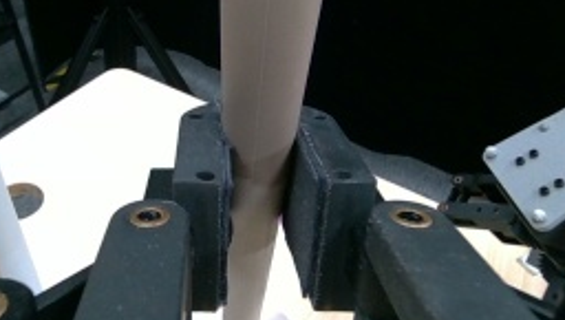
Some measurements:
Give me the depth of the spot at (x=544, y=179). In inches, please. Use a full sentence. The spot at (x=544, y=179) appears at a camera distance of 9.8 inches.
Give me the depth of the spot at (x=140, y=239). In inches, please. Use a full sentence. The spot at (x=140, y=239) appears at a camera distance of 2.6 inches.
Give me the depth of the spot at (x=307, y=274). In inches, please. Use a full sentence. The spot at (x=307, y=274) appears at a camera distance of 3.6 inches.
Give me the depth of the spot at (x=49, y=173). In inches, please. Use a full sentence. The spot at (x=49, y=173) appears at a camera distance of 18.6 inches.
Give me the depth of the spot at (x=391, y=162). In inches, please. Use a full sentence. The spot at (x=391, y=162) appears at a camera distance of 58.2 inches.
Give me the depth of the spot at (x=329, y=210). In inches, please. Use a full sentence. The spot at (x=329, y=210) appears at a camera distance of 3.3 inches.
